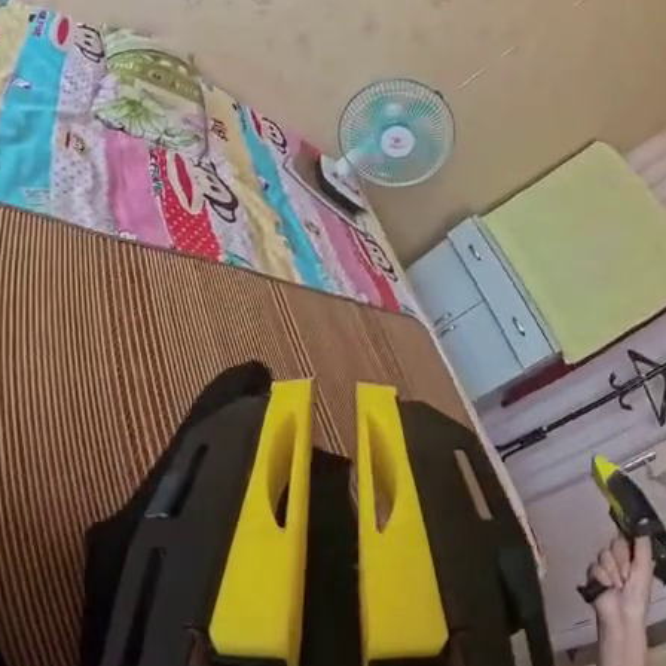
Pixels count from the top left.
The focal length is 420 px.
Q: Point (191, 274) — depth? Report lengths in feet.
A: 2.4 feet
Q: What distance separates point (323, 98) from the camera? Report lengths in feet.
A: 4.9 feet
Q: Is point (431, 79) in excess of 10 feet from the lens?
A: no
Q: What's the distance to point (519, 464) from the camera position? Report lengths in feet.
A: 8.1 feet
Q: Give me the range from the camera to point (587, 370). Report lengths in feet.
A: 7.4 feet
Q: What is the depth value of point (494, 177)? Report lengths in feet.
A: 7.3 feet
